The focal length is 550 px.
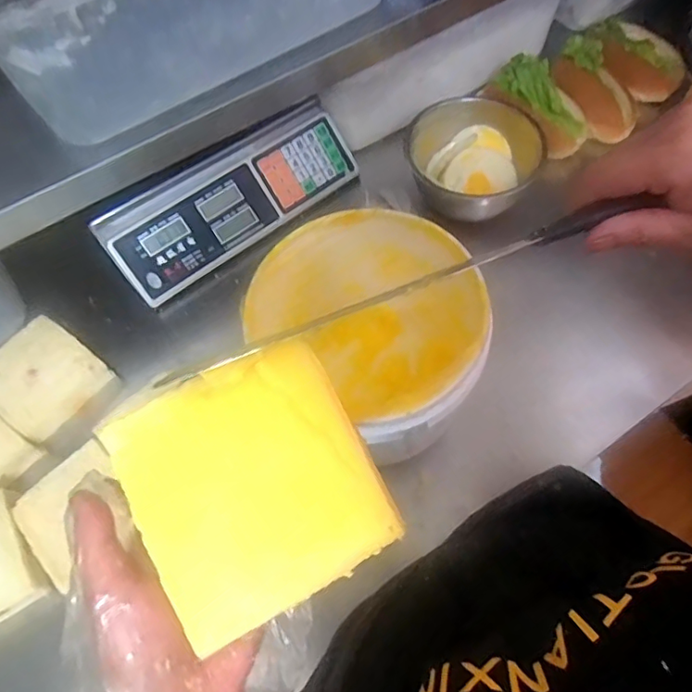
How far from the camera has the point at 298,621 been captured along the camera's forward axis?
11.18 inches

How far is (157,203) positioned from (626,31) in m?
0.718

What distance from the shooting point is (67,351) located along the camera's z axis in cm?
64.2

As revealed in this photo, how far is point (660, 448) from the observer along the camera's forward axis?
1.353m

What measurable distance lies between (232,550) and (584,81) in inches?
30.63

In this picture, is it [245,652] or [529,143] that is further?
[529,143]

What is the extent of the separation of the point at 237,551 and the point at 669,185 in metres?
0.260

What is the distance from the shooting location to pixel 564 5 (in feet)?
2.724

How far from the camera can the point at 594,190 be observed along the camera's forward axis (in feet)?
0.878

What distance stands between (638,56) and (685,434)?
950mm

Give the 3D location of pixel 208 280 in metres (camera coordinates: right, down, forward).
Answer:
(-0.176, -0.086, 0.723)

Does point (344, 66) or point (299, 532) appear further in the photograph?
point (344, 66)

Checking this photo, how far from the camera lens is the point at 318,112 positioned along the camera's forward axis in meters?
0.719

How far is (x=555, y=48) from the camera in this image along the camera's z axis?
84.2cm

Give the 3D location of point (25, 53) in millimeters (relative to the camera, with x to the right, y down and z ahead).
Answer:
(-256, -235, 456)

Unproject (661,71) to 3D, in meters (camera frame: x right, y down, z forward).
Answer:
(0.454, -0.394, 0.747)

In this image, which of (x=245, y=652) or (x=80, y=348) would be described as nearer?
(x=245, y=652)

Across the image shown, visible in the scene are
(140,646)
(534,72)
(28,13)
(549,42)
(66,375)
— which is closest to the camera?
(140,646)

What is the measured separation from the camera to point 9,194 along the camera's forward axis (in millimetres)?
669

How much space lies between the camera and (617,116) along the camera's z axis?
2.410 feet

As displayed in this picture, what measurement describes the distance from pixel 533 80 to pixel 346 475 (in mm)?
700

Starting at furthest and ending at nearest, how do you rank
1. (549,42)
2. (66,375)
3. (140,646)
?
(549,42)
(66,375)
(140,646)

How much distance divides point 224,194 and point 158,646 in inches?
21.91
